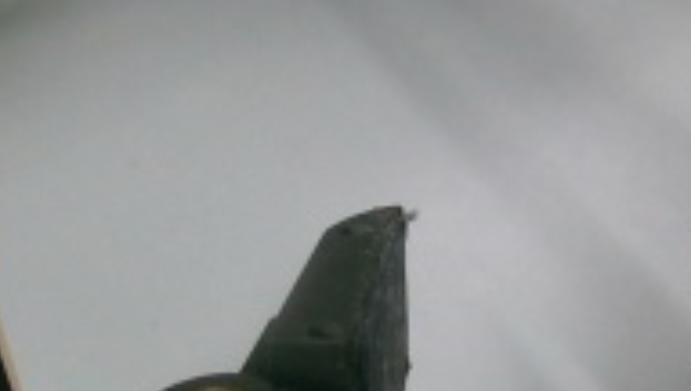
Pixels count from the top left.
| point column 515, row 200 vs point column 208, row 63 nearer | point column 515, row 200 |
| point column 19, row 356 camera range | 22.3 cm |
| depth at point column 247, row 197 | 22.8 cm |
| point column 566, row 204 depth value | 18.9 cm |
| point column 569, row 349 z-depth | 16.7 cm |
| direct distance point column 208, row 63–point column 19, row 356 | 10.4 cm |
